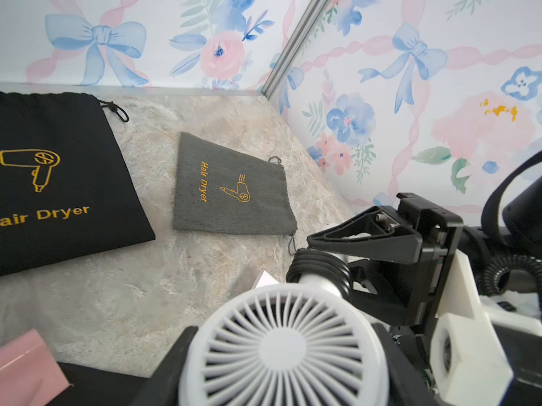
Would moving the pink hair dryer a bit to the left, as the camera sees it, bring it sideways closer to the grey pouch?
no
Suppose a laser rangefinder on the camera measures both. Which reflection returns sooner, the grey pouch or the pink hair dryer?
the pink hair dryer
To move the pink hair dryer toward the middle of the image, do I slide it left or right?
right
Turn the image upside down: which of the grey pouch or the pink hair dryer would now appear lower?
the grey pouch
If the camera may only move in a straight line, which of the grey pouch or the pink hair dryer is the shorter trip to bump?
the pink hair dryer
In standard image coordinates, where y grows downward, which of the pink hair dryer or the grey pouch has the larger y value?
the pink hair dryer
